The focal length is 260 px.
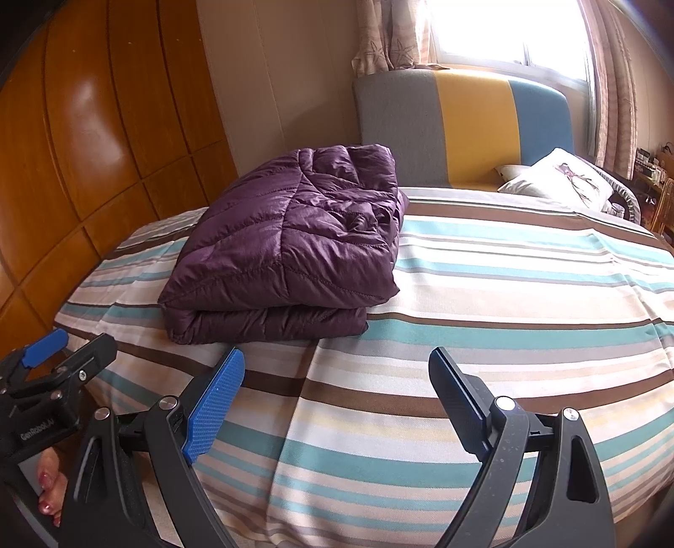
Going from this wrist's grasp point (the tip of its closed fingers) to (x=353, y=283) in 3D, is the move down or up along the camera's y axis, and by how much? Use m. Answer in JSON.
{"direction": "up", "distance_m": 0.035}

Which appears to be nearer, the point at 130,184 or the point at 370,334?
the point at 370,334

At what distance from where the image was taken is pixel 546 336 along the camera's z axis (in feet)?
0.594

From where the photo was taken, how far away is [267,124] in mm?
1327

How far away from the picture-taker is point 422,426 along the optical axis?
0.494ft

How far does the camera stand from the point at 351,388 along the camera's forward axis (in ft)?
0.608

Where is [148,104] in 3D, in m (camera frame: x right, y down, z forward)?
(-0.920, -0.870, 0.792)

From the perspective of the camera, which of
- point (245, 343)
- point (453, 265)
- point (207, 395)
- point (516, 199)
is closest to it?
point (207, 395)

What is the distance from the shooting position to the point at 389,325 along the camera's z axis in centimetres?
22.9

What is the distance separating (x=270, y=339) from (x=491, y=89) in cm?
125.1

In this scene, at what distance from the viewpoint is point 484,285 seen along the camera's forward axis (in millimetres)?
249

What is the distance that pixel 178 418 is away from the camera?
0.063 metres

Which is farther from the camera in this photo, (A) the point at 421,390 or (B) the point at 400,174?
(B) the point at 400,174

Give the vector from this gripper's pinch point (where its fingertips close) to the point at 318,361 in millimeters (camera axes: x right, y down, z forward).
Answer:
(-15, 30, 80)

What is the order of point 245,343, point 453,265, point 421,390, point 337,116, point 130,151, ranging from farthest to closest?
1. point 337,116
2. point 130,151
3. point 453,265
4. point 245,343
5. point 421,390

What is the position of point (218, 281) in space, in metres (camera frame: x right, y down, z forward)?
(-0.091, 0.000, 0.188)

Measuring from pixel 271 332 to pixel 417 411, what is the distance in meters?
0.138

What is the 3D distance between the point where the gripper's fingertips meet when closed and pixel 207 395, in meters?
0.070

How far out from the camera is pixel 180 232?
0.564 metres

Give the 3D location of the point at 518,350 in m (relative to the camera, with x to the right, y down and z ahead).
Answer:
(0.159, 0.060, 0.180)

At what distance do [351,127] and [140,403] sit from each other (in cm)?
146.5

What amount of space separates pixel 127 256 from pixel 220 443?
0.685 m

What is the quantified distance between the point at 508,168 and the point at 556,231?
2.450 ft

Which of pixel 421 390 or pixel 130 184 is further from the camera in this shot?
pixel 130 184

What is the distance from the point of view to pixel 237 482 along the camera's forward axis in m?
0.132

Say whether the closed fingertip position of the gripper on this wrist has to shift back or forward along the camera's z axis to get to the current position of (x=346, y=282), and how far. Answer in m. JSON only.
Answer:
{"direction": "forward", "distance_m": 0.050}

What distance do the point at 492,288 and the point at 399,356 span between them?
0.134m
